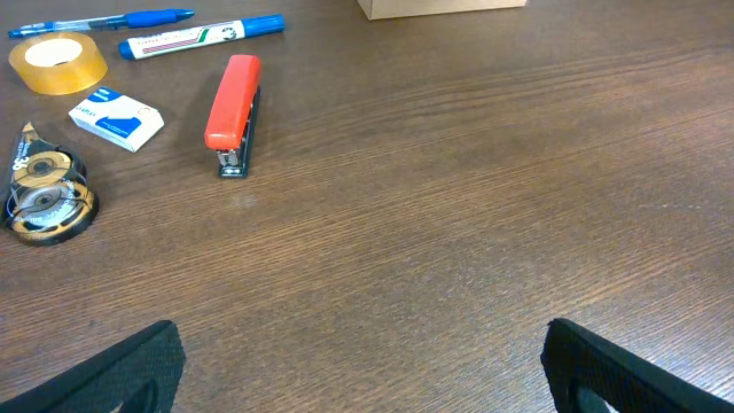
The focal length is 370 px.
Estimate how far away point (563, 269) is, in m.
0.234
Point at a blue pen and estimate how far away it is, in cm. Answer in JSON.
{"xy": [141, 18], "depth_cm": 32.8}
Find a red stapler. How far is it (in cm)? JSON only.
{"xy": [231, 126], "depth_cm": 22.0}
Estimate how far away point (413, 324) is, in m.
0.205
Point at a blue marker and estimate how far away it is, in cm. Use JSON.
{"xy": [139, 47], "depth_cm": 29.9}
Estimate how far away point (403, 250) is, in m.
0.231
